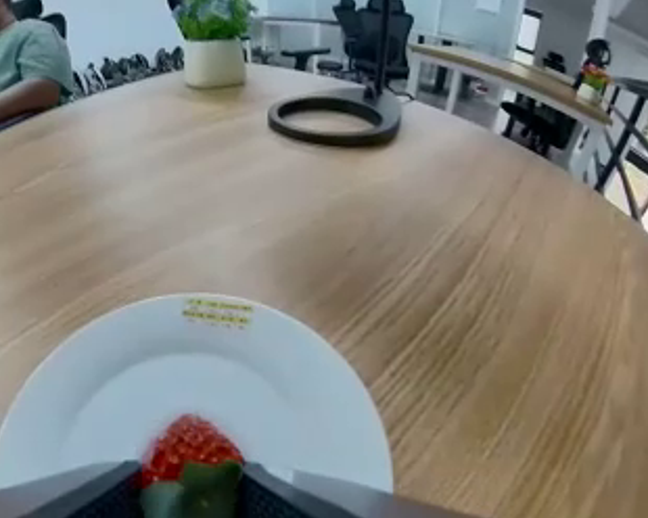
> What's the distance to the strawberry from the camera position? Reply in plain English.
Measured from the camera, the strawberry is 0.084 m away.
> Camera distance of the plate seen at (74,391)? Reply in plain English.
The depth of the plate seen at (74,391) is 0.090 m.
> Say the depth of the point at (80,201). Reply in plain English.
Seen from the camera, the point at (80,201) lies at a depth of 0.207 m.
